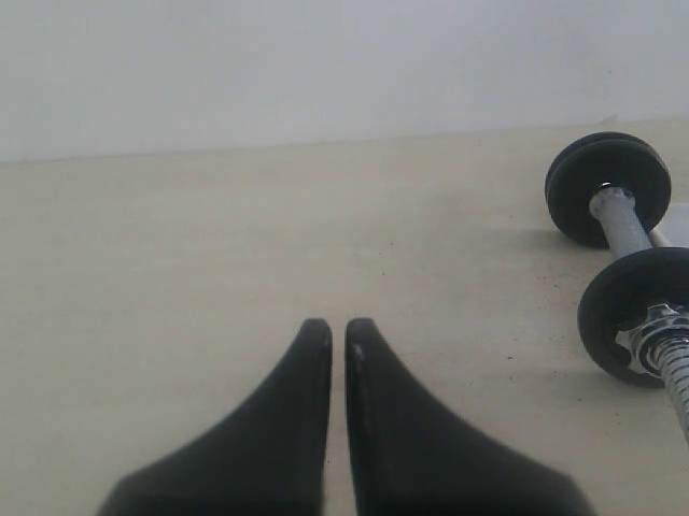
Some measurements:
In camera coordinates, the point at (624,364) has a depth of 28 cm.
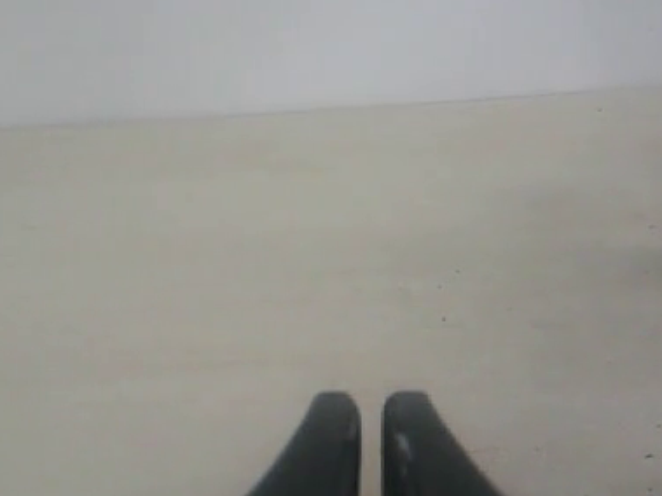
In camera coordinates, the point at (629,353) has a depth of 37 cm.
